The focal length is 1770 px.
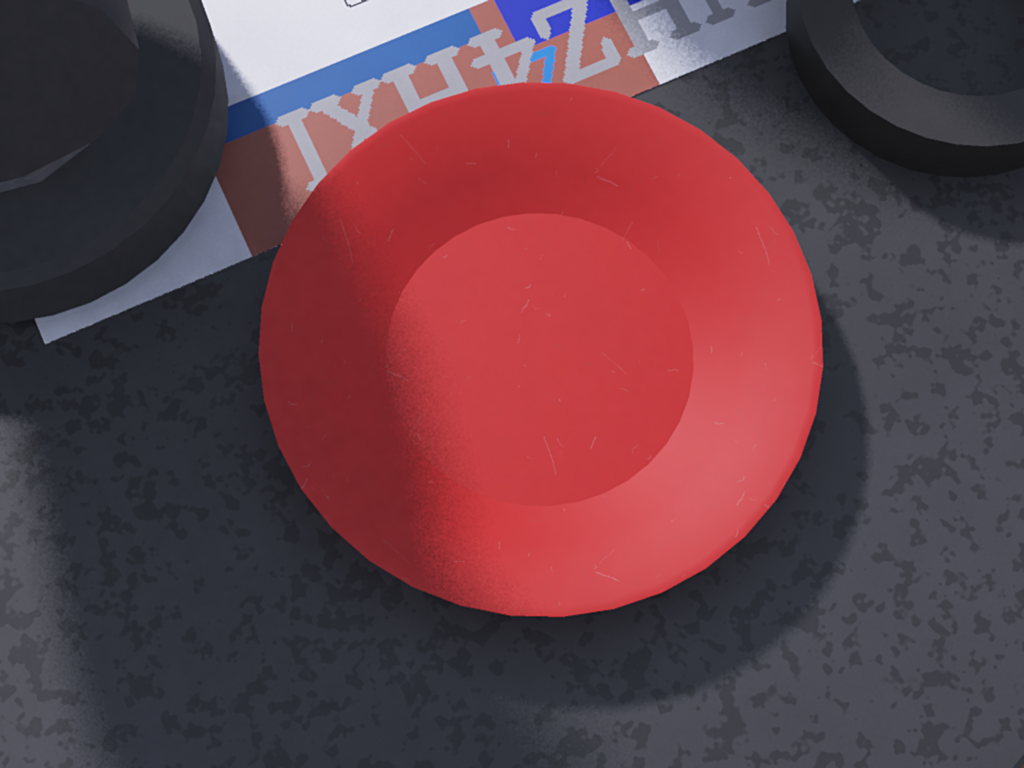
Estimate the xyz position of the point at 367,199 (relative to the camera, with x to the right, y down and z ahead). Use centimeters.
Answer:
(-4.5, -5.8, 55.2)

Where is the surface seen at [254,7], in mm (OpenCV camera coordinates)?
(-86, -125, 590)

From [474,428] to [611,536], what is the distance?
5.5 centimetres

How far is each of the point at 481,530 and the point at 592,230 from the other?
0.105 meters

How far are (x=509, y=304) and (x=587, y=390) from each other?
0.122 ft

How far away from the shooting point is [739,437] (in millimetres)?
534

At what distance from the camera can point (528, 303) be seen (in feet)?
1.824

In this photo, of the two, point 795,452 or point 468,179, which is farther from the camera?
point 468,179

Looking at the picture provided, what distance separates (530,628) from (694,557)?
55 millimetres

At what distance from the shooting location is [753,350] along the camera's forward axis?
54.3 centimetres

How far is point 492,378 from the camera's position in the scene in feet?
1.800

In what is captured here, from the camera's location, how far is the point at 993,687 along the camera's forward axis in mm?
526

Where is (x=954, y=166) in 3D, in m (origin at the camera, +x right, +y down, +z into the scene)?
(0.142, -0.070, 0.567)

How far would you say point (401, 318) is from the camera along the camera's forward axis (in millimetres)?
554

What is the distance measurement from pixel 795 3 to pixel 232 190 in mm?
191

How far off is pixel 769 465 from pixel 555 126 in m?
0.128

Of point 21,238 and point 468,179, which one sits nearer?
point 21,238

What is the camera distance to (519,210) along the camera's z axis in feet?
1.853

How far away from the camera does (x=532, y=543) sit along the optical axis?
1.729 ft

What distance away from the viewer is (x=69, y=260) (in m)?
0.527
